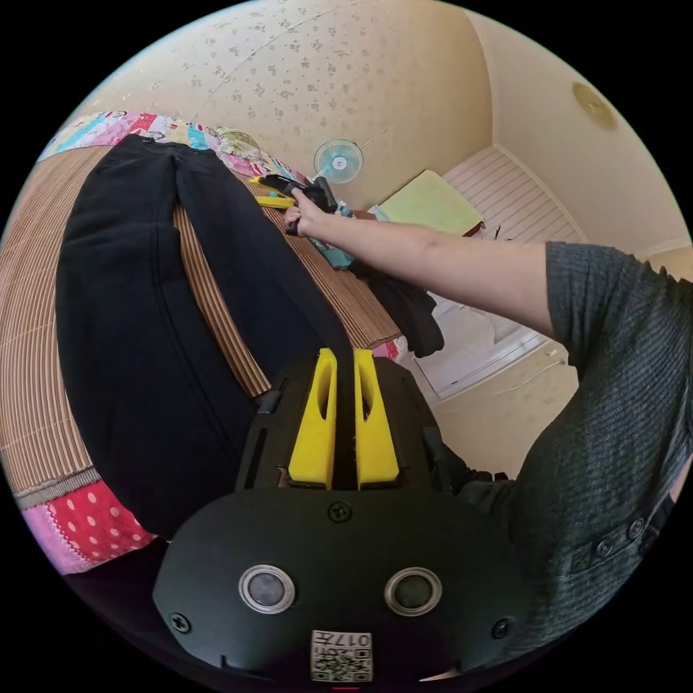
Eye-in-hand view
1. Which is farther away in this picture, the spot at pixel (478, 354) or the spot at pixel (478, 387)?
spot at pixel (478, 354)
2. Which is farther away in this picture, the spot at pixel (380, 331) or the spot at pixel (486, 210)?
spot at pixel (486, 210)
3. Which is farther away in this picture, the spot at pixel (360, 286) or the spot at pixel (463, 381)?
spot at pixel (463, 381)
